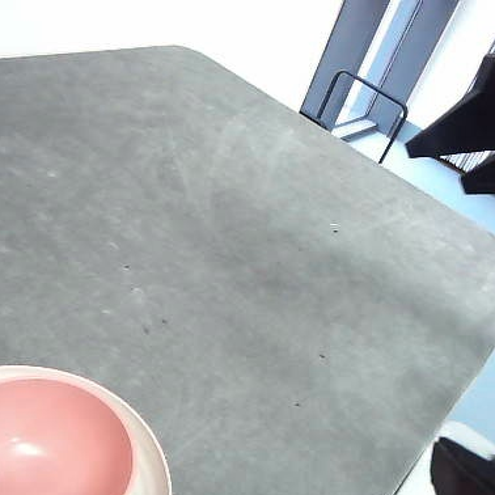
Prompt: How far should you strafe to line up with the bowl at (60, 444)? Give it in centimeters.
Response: 11.3 cm left, more or less.

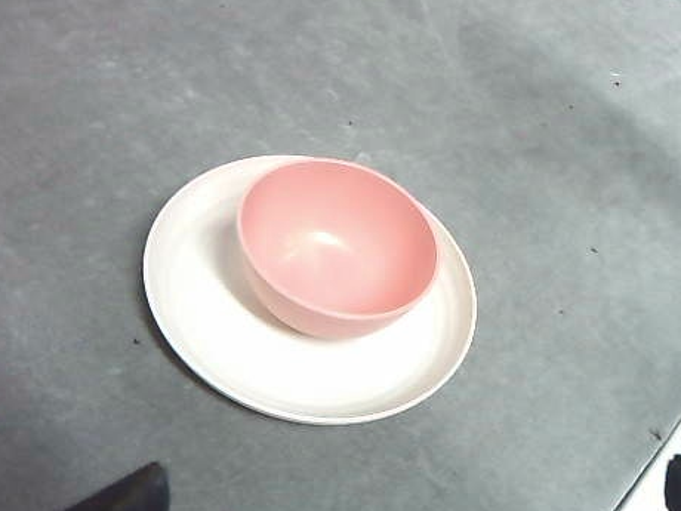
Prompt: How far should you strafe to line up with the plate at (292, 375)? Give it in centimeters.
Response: 7.4 cm left, more or less.

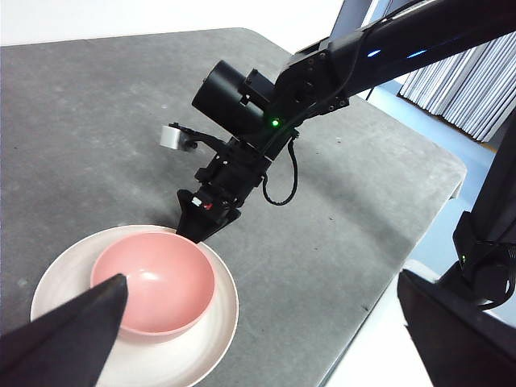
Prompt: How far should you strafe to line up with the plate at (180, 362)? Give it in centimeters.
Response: 8.5 cm left, more or less.

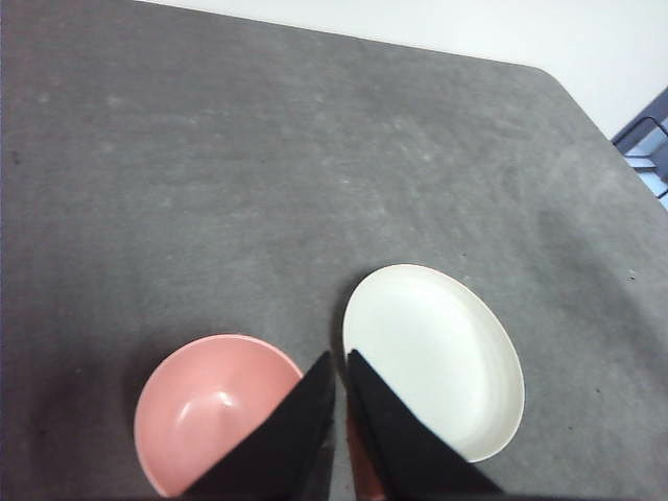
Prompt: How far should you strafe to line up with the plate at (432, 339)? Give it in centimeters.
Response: 9.4 cm right, more or less.

